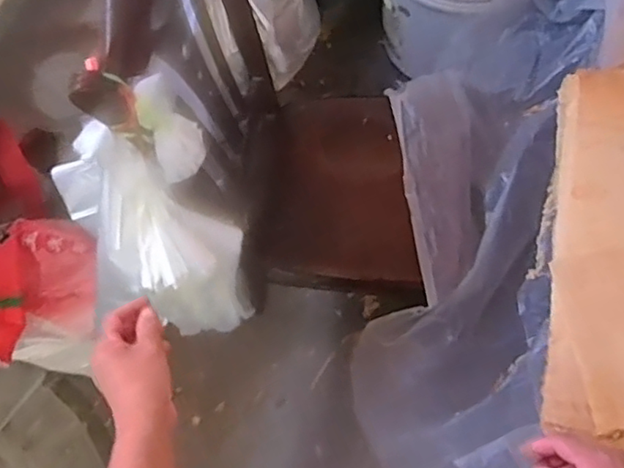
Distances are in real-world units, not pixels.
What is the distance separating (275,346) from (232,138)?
0.70 m

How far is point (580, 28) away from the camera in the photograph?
1278 mm

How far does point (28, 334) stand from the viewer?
1.25 metres

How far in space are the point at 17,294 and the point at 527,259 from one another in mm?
1026

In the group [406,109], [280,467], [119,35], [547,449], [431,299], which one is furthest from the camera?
[280,467]

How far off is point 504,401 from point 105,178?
0.82 m

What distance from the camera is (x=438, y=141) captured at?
1178 mm

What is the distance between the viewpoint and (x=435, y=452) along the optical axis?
116.0 cm

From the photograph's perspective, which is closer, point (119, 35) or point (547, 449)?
point (547, 449)

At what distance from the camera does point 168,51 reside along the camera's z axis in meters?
0.82

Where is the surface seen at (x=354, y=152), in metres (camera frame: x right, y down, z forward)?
(0.096, -0.177, 1.259)

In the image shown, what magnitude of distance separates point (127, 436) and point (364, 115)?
877mm

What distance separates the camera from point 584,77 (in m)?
1.10

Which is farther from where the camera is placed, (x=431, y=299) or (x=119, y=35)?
(x=431, y=299)

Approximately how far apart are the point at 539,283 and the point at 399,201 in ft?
1.07

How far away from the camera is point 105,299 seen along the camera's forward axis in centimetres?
86.8

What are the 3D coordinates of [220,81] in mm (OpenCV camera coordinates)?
(-152, -259, 1001)

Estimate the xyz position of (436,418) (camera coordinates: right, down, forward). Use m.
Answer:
(0.253, 0.372, 1.165)

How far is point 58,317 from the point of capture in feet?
4.24

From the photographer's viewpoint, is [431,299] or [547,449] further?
[431,299]

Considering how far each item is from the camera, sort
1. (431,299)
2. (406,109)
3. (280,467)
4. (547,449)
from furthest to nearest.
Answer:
(280,467) → (406,109) → (431,299) → (547,449)

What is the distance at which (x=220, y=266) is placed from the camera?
0.88 m

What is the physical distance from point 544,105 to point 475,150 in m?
0.22
